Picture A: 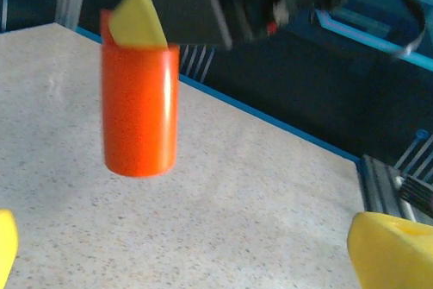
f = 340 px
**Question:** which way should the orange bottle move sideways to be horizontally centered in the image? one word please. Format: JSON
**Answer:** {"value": "right"}

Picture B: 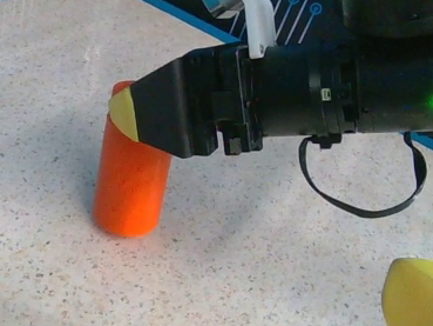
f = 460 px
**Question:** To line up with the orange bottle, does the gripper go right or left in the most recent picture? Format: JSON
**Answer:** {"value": "left"}

